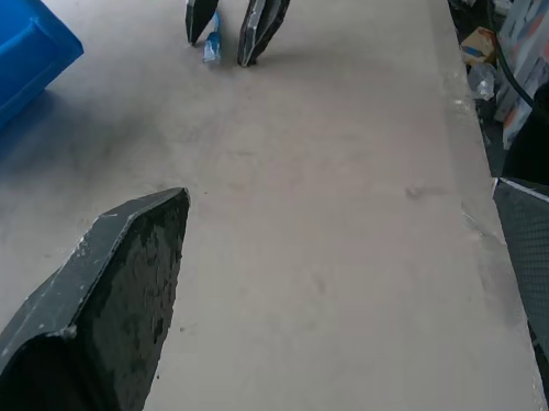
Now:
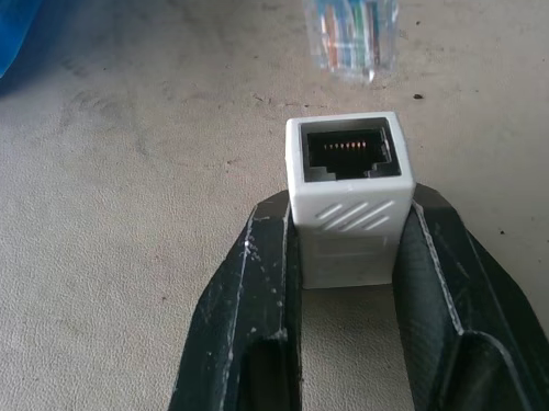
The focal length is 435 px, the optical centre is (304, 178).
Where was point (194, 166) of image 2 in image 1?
[25, 254]
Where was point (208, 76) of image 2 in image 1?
[64, 203]
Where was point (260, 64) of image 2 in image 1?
[97, 202]
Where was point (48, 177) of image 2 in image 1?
out of view
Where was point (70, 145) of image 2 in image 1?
out of view
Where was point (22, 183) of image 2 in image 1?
out of view
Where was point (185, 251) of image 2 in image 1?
out of view
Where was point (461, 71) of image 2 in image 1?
[208, 232]
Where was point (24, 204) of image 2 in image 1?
out of view
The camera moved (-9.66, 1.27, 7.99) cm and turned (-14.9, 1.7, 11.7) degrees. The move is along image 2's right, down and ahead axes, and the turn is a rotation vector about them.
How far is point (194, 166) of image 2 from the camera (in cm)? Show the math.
Match in image 1: (25, 254)
Lens distortion: too large to triangulate
Estimated depth ≈ 11.0 cm
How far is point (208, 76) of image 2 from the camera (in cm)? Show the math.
Match in image 1: (64, 203)
Lens distortion: small
Corrected for the turn = (64, 203) rotated by (14.9, -1.7, -11.7) degrees = (45, 140)
Disparity in x = 45 − 208 = -163 px
Pixels from centre = 45 − 304 = -259 px
Depth = (focal length × move right − pixels from centre × move ahead) / disparity = (435 × (-9.66) − (-259) × 7.99) / (-163) = (-4202.1 − (-2069.41)) / (-163) = -2132.69 / (-163) = 13.1 cm
